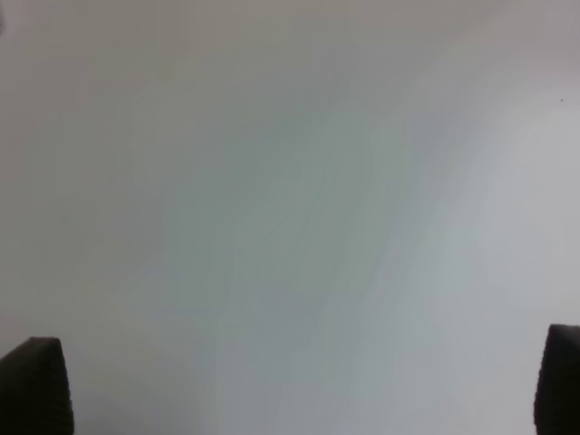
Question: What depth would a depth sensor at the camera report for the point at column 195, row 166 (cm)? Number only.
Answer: 40.0

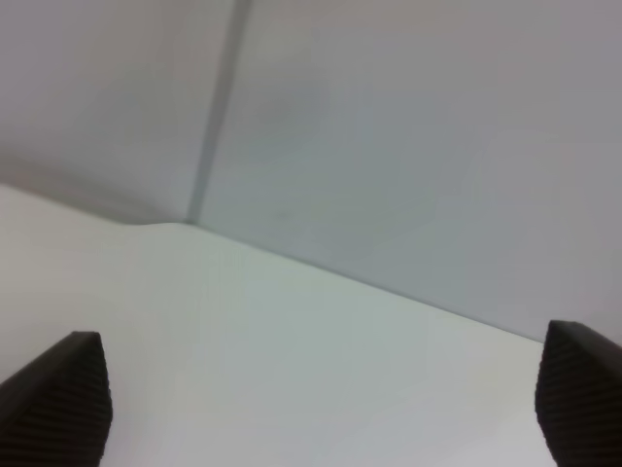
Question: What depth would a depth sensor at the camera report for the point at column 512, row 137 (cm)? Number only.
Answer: 40.5

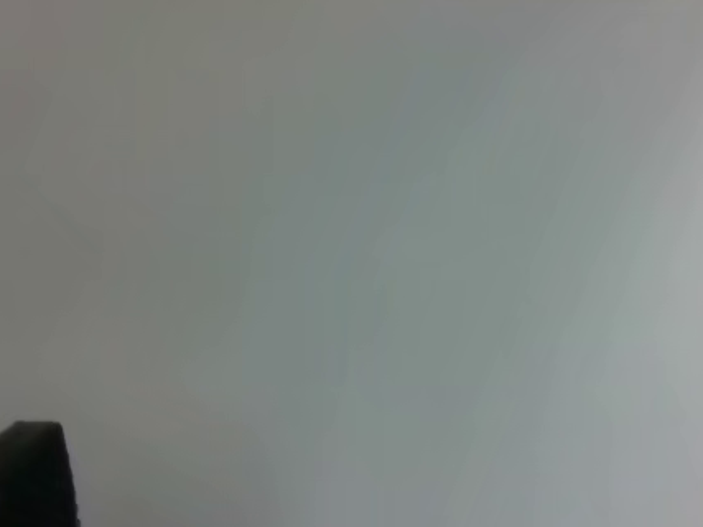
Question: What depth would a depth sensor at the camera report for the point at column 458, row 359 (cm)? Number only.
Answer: 35.1

